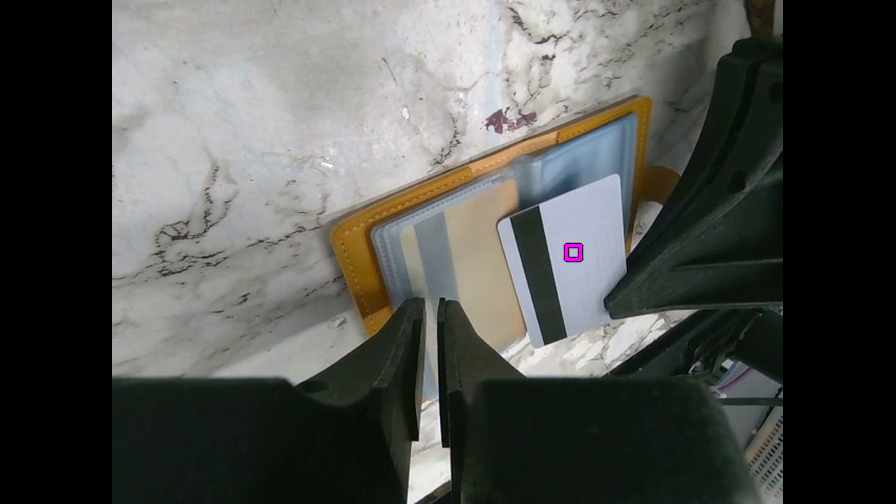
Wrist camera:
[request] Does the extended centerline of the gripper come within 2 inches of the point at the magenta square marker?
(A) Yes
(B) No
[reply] B
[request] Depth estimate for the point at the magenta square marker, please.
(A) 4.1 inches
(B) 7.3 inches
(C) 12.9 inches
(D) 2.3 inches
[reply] B
